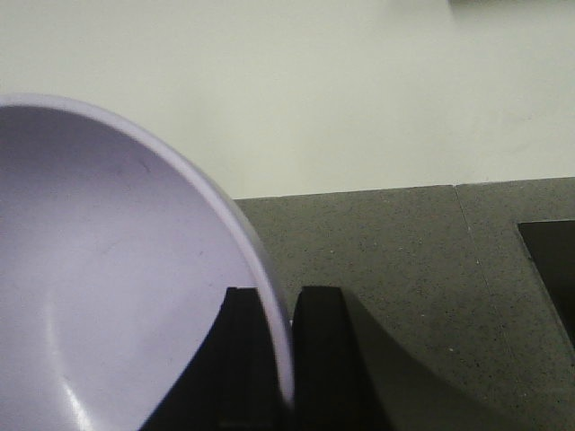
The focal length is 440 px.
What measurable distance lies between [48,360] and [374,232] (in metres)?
0.503

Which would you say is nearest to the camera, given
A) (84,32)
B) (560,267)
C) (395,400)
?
(395,400)

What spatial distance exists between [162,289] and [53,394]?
53mm

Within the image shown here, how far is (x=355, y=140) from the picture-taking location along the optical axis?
66.0cm

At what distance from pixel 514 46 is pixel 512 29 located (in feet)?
0.071

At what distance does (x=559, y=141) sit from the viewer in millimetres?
623

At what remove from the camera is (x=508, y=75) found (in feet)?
1.905

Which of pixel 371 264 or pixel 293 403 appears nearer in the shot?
pixel 293 403

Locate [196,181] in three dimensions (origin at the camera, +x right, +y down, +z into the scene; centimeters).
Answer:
(-2.1, -0.4, 10.1)

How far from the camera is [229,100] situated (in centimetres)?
64.8

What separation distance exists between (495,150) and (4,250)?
633mm

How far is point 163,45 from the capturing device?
0.615 meters

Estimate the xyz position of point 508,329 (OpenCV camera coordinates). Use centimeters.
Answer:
(22.5, 13.1, 46.3)

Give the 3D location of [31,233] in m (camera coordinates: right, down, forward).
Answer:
(-0.087, 0.011, 0.152)

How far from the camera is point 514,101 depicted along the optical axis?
59.9 centimetres

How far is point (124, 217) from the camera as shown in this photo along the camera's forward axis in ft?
0.488

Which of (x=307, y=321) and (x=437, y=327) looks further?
(x=437, y=327)

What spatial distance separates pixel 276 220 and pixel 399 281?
0.219 metres

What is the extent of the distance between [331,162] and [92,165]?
0.566m

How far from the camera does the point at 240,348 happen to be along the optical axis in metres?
0.086

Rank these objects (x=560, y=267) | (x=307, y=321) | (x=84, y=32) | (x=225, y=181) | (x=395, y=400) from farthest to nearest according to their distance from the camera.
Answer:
1. (x=225, y=181)
2. (x=84, y=32)
3. (x=560, y=267)
4. (x=307, y=321)
5. (x=395, y=400)

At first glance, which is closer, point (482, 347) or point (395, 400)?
point (395, 400)

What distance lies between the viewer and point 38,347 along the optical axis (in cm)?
15.8
